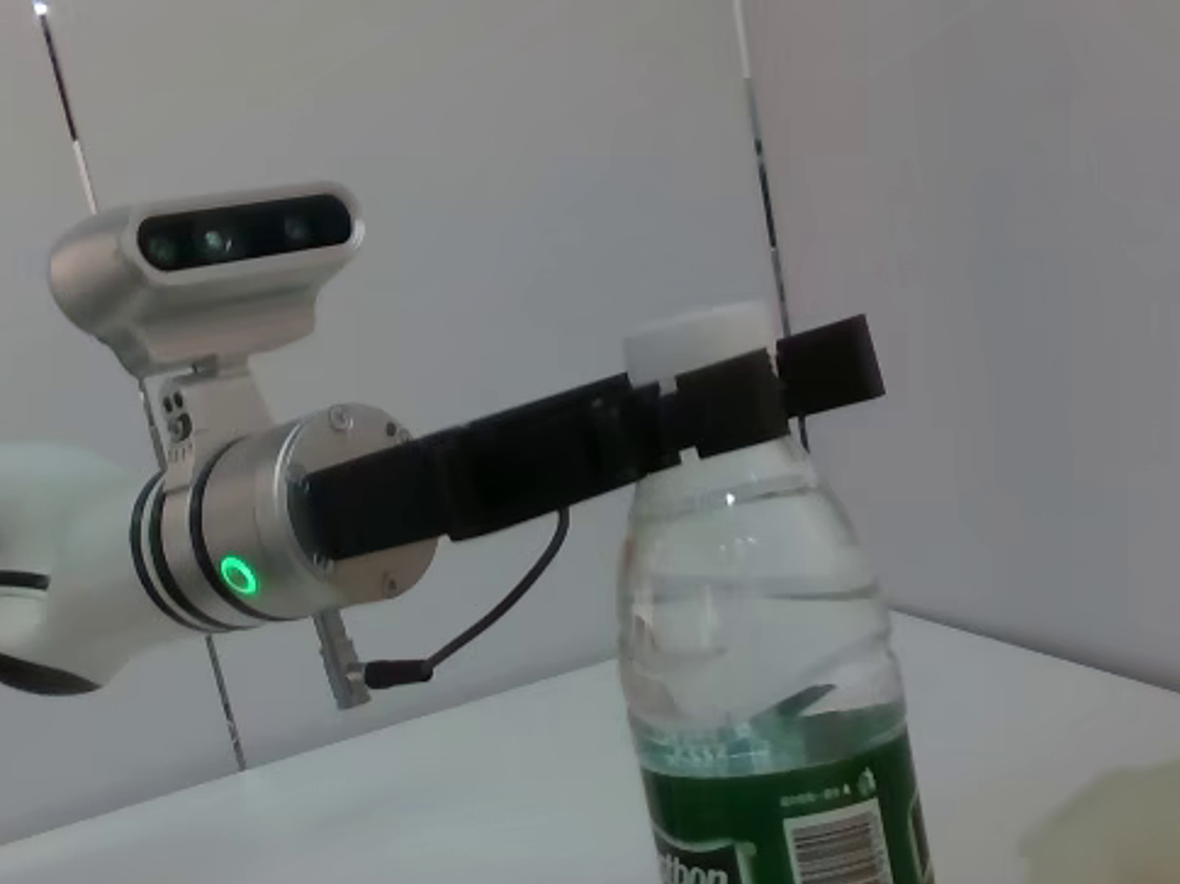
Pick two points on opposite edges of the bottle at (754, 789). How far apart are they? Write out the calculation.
Actual size ≈ 6.2 cm
Edges: (650, 810), (910, 758)
Size in pixels = √((910 − 650)² + (810 − 758)²) = 265 px
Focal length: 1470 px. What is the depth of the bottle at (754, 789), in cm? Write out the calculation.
Distance from the camera = focal length × actual size / size in pixels = 1470 × 6.2 / 265 = 34.4 cm
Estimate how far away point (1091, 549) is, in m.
0.735
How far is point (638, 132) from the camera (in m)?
0.883
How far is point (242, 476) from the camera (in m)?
0.402
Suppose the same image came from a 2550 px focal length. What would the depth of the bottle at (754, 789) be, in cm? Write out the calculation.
Distance from the camera = focal length × actual size / size in pixels = 2550 × 6.2 / 265 = 59.7 cm
